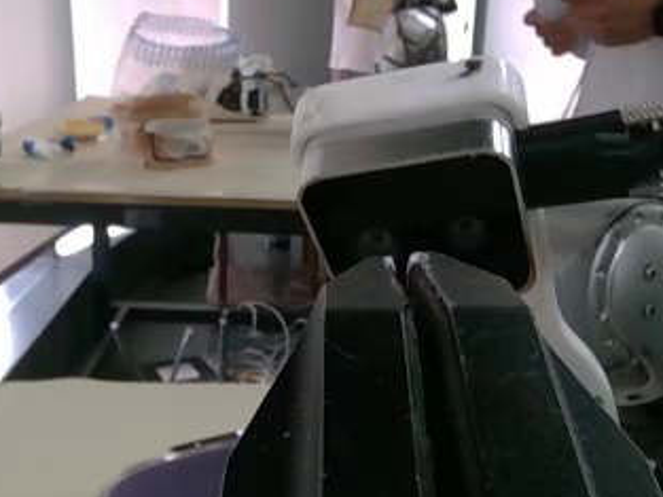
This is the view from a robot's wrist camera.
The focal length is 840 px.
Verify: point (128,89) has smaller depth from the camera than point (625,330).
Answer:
no
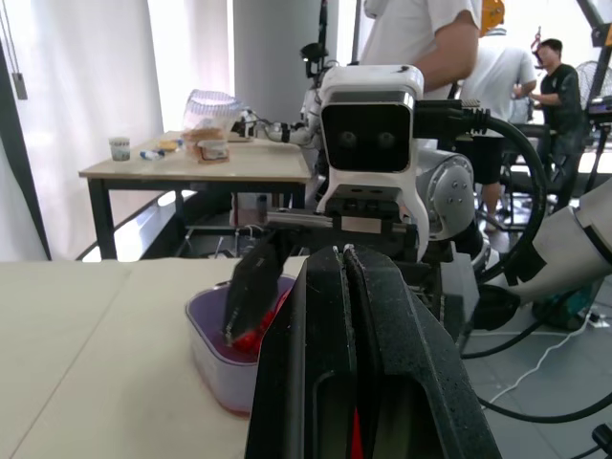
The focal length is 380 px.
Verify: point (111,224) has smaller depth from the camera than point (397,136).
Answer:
no
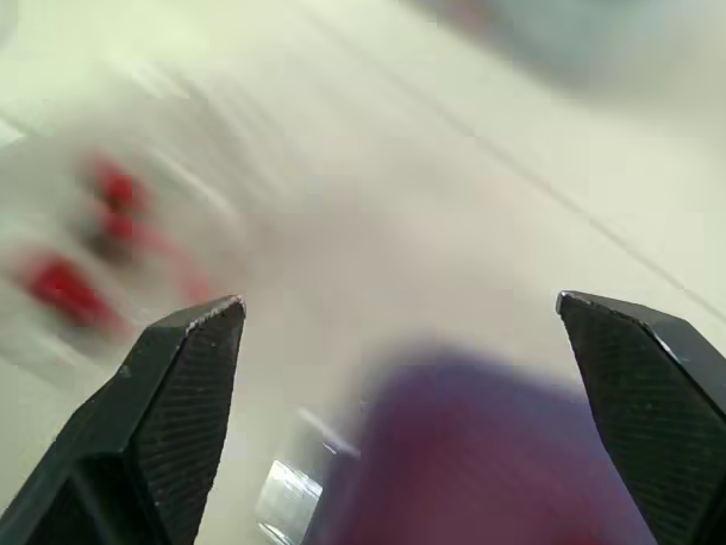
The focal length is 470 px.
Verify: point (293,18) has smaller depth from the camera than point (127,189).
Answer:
no
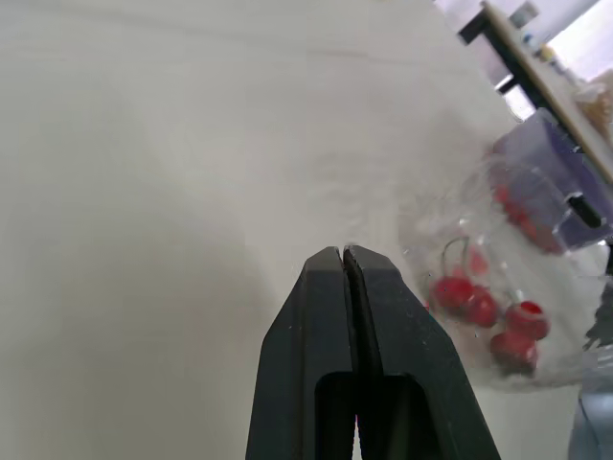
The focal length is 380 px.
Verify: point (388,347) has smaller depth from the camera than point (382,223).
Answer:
yes
